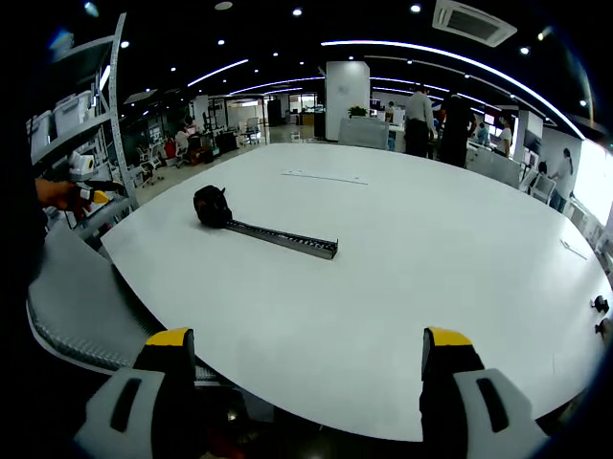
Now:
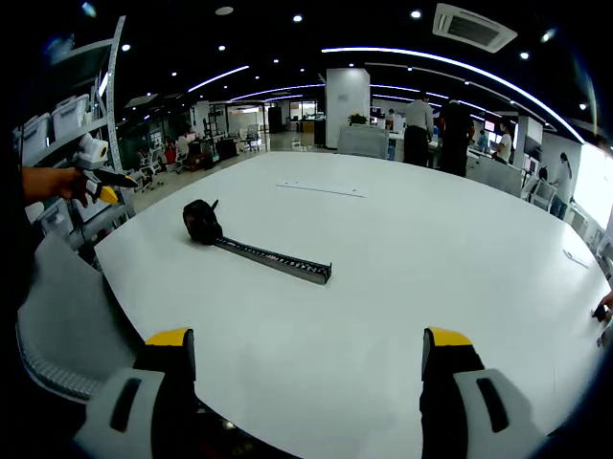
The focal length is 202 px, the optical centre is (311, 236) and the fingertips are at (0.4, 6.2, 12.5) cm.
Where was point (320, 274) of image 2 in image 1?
[327, 250]
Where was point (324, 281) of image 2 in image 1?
[331, 257]
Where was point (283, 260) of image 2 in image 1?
[292, 239]
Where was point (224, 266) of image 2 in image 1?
[234, 246]
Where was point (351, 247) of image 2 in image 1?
[356, 228]
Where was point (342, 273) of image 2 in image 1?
[347, 251]
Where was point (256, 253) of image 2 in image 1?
[266, 234]
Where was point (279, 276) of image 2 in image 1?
[288, 254]
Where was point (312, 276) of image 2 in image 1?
[320, 252]
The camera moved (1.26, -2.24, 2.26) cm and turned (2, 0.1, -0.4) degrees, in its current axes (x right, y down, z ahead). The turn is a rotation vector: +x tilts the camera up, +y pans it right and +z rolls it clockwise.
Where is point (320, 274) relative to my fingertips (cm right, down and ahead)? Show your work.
In image 1: (327, 250)
Lens distortion: small
With the camera's turn undone = (327, 250) rotated by (-2, -0.1, 0.4) degrees = (327, 257)
Parallax in y = 257 − 274 = -17 px
Pixels from centre = 257 − 236 = 21 px
Depth = (focal length × move down − pixels from centre × move ahead) ÷ parallax = (202 × (-2.24) − 21 × 2.26) ÷ (-17) = (-452.48 − 47.46) ÷ (-17) = -499.94 ÷ (-17) = 29.4 cm
Right of the camera = (x − centre x) × depth ÷ focal length = (320 − 311) × 29.4 ÷ 202 = 1.3 cm
Down from the camera = (y − centre y) × depth ÷ focal length = (274 − 236) × 29.4 ÷ 202 = 5.5 cm
From the fingertips = (right, down, depth) − fingertips = (1.3, 5.5, 29.4) − (0.4, 6.2, 12.5) = (0.9, -0.7, 16.9) cm
Would closing now pinch that exact spot? no
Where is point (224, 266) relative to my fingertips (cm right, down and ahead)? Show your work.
In image 1: (234, 246)
Lens distortion: too large to triangulate
Depth ≈ 33.1 cm
Right of the camera ≈ -15.3 cm
Down from the camera ≈ 5.3 cm
From the fingertips = (right, down, depth) − fingertips = (-15.3, 5.3, 33.1) − (0.4, 6.2, 12.5) = (-15.7, -0.9, 20.6) cm
Would closing now pinch that exact spot? no
